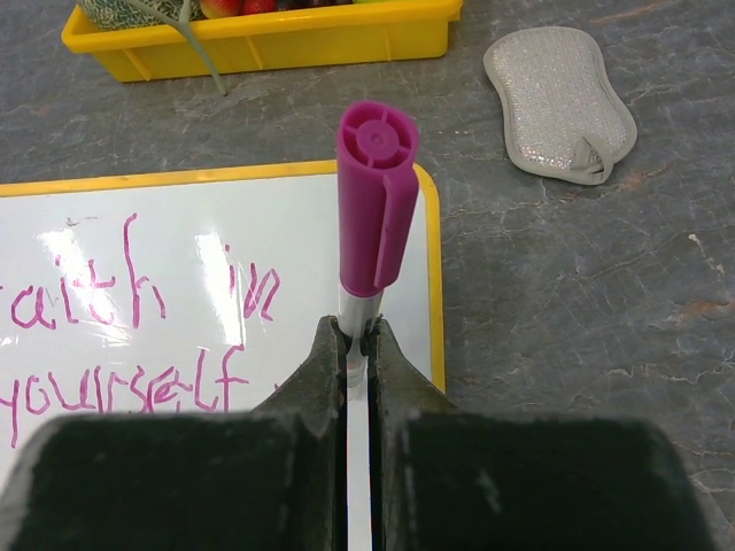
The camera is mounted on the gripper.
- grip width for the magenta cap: 13 millimeters.
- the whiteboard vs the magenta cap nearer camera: The magenta cap.
